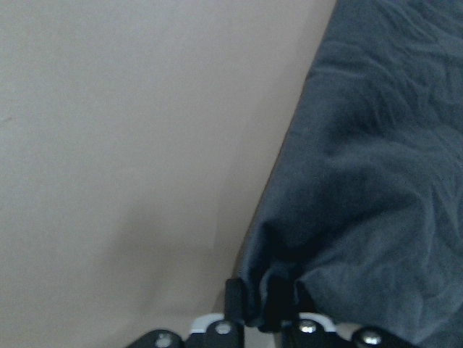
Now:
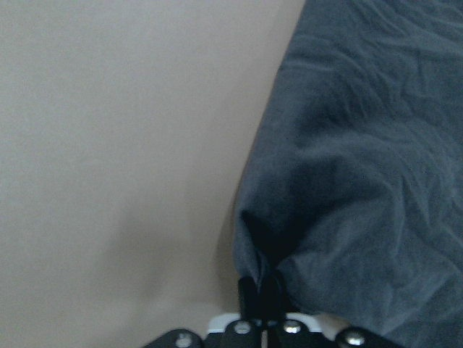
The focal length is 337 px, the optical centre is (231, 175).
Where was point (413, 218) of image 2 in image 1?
[442, 227]
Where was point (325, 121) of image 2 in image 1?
[354, 128]
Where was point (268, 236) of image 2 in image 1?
[297, 243]
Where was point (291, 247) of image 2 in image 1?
[319, 254]
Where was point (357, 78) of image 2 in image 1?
[386, 85]
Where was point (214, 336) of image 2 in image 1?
on the gripper
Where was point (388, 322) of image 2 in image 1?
[416, 332]
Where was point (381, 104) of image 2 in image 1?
[411, 111]
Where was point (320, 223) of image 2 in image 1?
[349, 231]
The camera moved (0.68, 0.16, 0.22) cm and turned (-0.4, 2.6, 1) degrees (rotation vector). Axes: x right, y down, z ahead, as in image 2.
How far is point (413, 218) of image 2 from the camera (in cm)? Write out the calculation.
Same point in image 1: (442, 227)
Lens distortion: small
Corrected for the turn = (442, 227) rotated by (0.4, -2.6, -1) degrees = (422, 220)
Disparity in x = 422 − 413 = 9 px, too small to triangulate
Estimated depth ≈ 19.5 cm
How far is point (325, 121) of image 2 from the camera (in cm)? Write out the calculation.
Same point in image 1: (354, 128)
Lens distortion: small
Corrected for the turn = (354, 128) rotated by (0.4, -2.6, -1) degrees = (336, 124)
Disparity in x = 336 − 325 = 11 px
Pixels from centre = 336 − 231 = 105 px
Depth = (focal length × move right − pixels from centre × move ahead) ÷ disparity = (337 × 0.68 − 105 × 0.22) ÷ 11 = (229.16 − 23.1) ÷ 11 = 206.06 ÷ 11 = 18.7 cm
